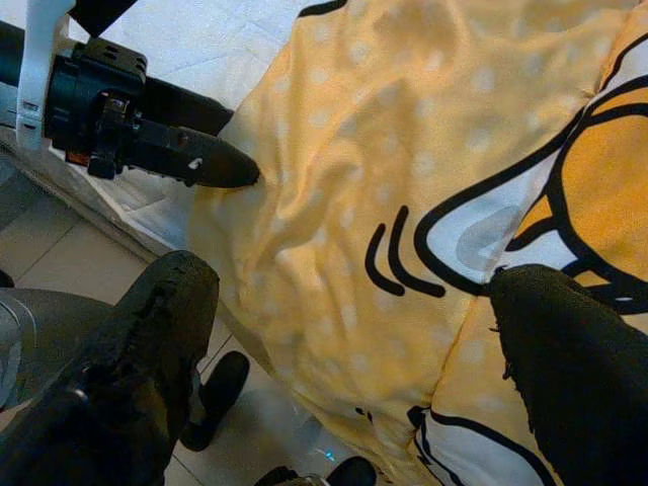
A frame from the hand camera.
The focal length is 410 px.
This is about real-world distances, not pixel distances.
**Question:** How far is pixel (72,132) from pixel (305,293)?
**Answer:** Straight line: 148 millimeters.

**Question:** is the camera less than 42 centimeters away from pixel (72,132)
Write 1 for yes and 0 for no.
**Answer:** 1

